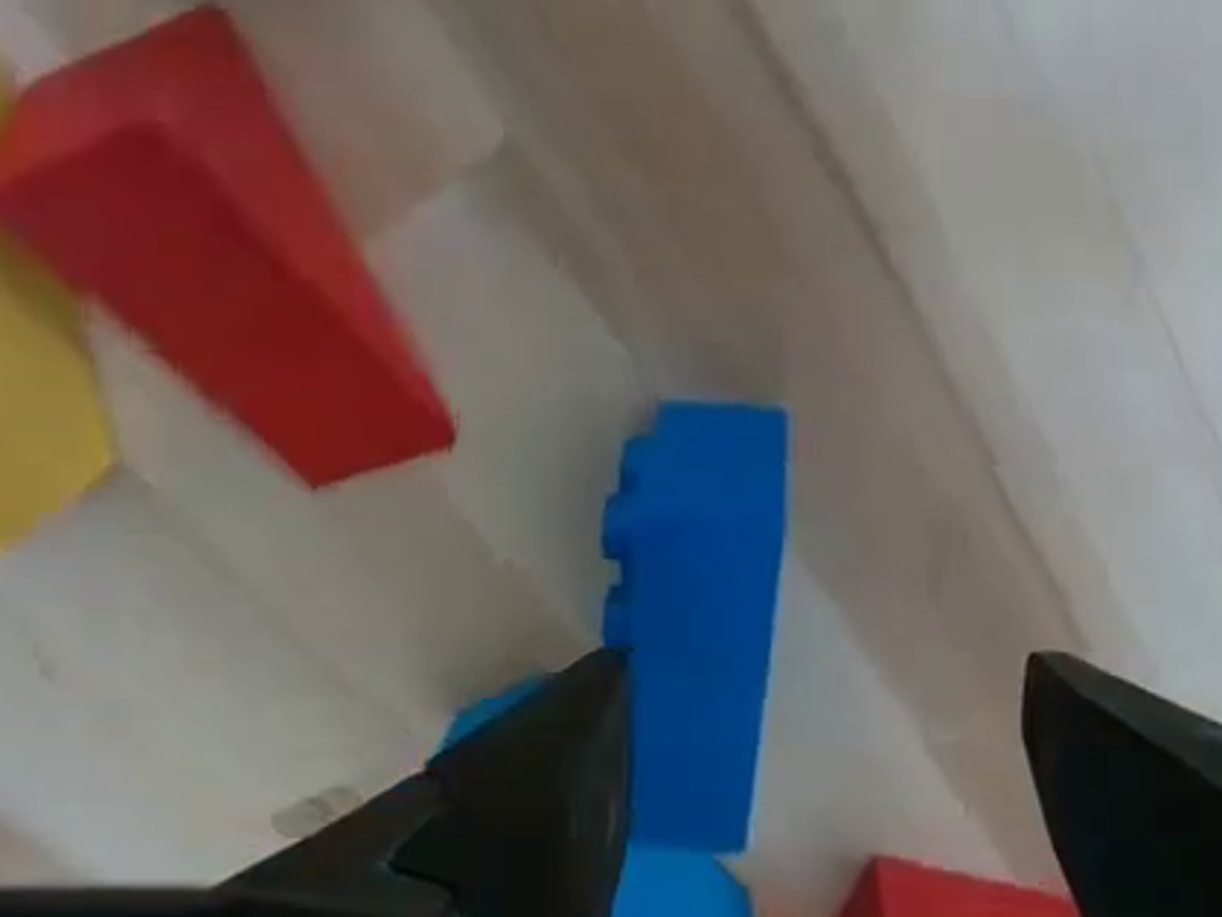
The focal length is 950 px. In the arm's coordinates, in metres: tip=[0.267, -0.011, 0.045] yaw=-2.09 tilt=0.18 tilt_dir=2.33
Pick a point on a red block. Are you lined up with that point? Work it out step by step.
Red block: at (149, 179)
Where the gripper would land: (830, 481)
Error right in the picture ≈ -0.085 m
Error up in the picture ≈ 0.050 m
Picture right, in the arm's axes = (cos(yaw), sin(yaw)) = (cos(-2.09), sin(-2.09)) = (-0.496, -0.868)
Picture up, in the arm's axes = (-sin(yaw), cos(yaw)) = (0.868, -0.496)
Move = error right × picture right + error up × picture up = -0.085 × (-0.496, -0.868) + 0.050 × (0.868, -0.496) = (0.086, 0.049) m
Target = tip + move = (0.267, -0.011) + (0.086, 0.049) = (0.353, 0.038) m
Distance to move = √(0.086² + 0.049²) = 0.099 m
Lined up (within 0.02 m)? 0.099 ≥ 0.02, so no
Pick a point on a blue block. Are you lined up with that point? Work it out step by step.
Blue block: at (693, 522)
Where the gripper would land: (830, 481)
Error right in the picture ≈ -0.018 m
Error up in the picture ≈ 0.009 m (as if seen from straight overhead; perspective puts the point's pixel below the landing spot)
Picture right, in the arm's axes = (cos(yaw), sin(yaw)) = (cos(-2.09), sin(-2.09)) = (-0.496, -0.868)
Picture up, in the arm's axes = (-sin(yaw), cos(yaw)) = (0.868, -0.496)
Move = error right × picture right + error up × picture up = -0.018 × (-0.496, -0.868) + 0.009 × (0.868, -0.496) = (0.017, 0.011) m
Target = tip + move = (0.267, -0.011) + (0.017, 0.011) = (0.284, 0.000) m
Distance to move = √(0.017² + 0.011²) = 0.02025 m
Lined up (within 0.02 m)? 0.02025 ≥ 0.02, so no
